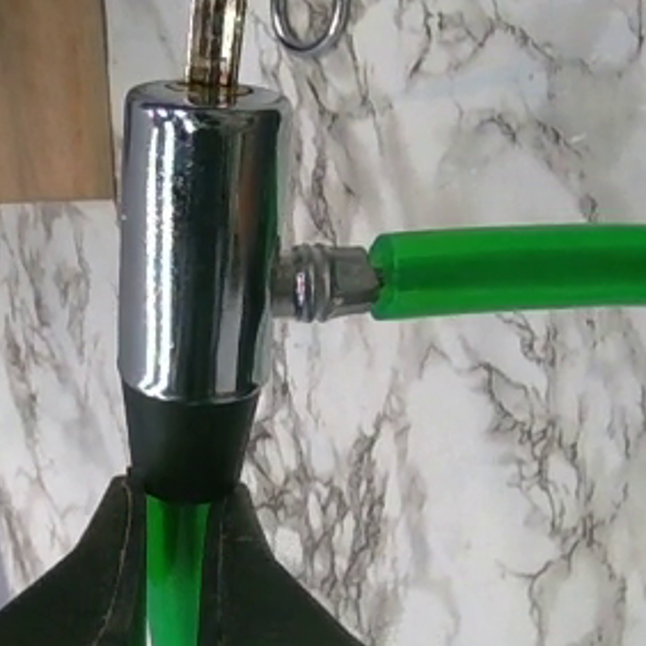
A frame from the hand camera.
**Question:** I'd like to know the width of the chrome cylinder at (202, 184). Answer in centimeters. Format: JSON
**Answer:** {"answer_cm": 2.0}

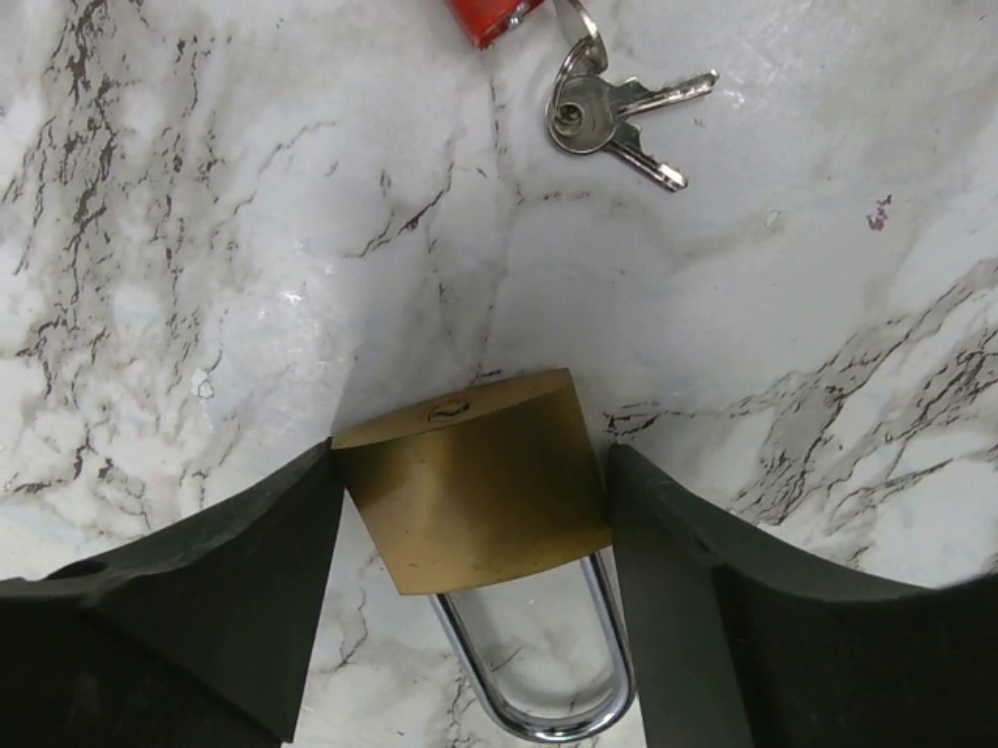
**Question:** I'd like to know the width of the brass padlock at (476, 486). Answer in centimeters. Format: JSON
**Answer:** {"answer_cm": 5.5}

